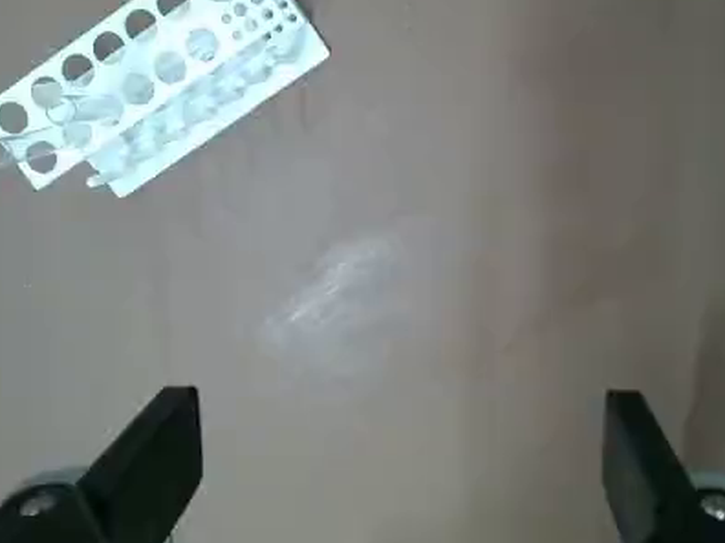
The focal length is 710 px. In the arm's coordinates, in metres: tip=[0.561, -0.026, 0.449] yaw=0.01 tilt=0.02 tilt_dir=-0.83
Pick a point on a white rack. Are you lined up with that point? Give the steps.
White rack: pixel (143, 66)
Spot straight below the gripper: (435, 156)
Gap right in the picture ~ -0.200 m
Gap up in the picture ~ 0.076 m
Picture right, in the arm's axes = (cos(yaw), sin(yaw)) = (cos(0.01), sin(0.01)) = (1.000, 0.010)
Picture up, in the arm's axes = (-sin(yaw), cos(yaw)) = (-0.010, 1.000)
Move = gap right * picture right + gap up * picture up = -0.200 * (1.000, 0.010) + 0.076 * (-0.010, 1.000) = (-0.201, 0.074) m
New position = tip + move = (0.561, -0.026) + (-0.201, 0.074) = (0.360, 0.048) m
Length of the move = sqrt((-0.201)**2 + 0.074**2) = 0.214 m
Lined up (within 0.02 m)? 0.214 >= 0.02, so no
